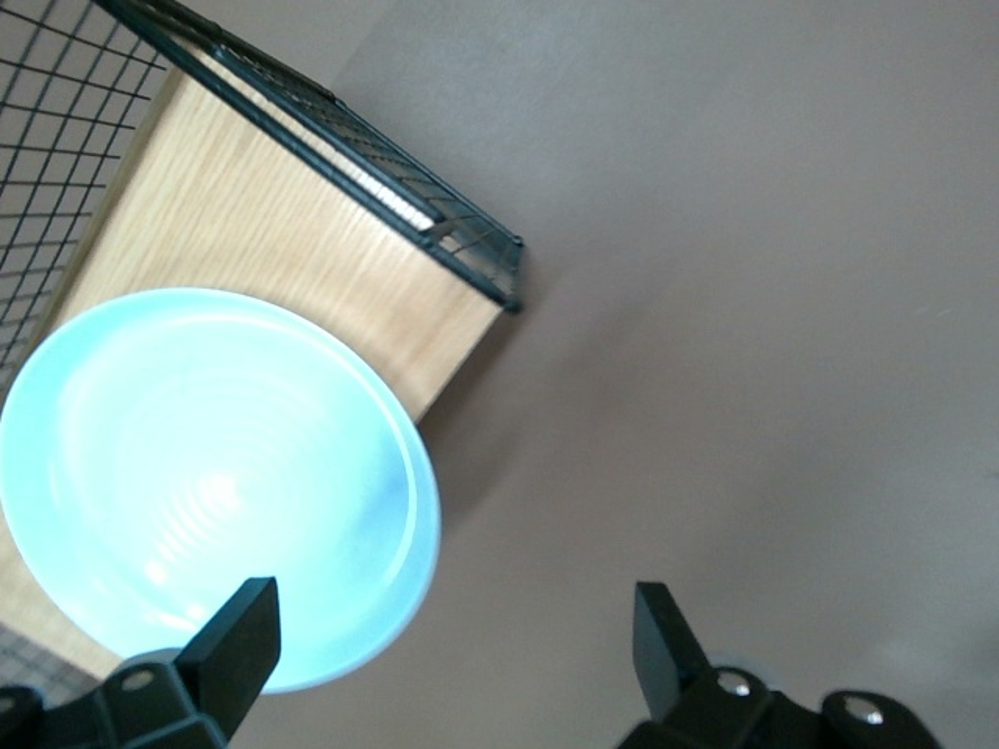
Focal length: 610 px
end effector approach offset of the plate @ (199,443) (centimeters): 9.8
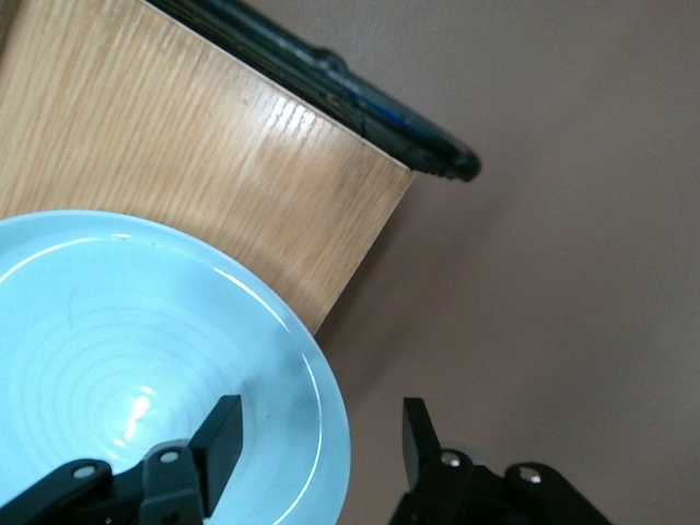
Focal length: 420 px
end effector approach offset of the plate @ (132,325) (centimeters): 0.8
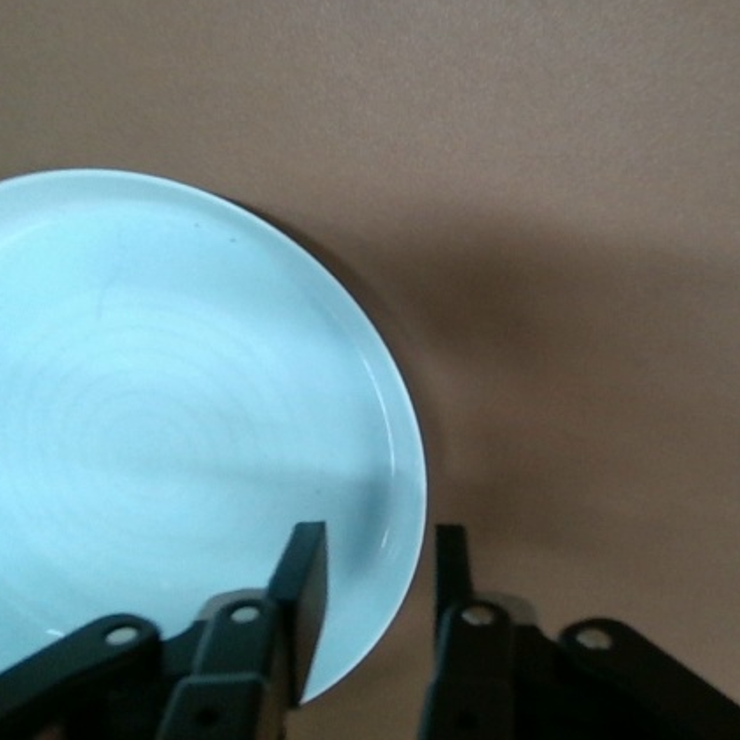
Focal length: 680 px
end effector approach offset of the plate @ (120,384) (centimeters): 5.8
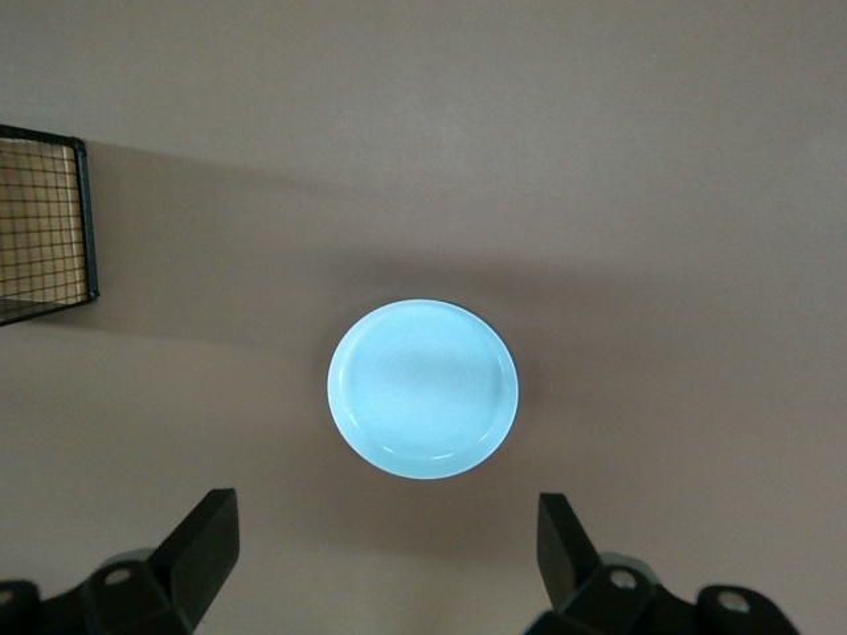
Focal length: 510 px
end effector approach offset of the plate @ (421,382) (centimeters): 34.5
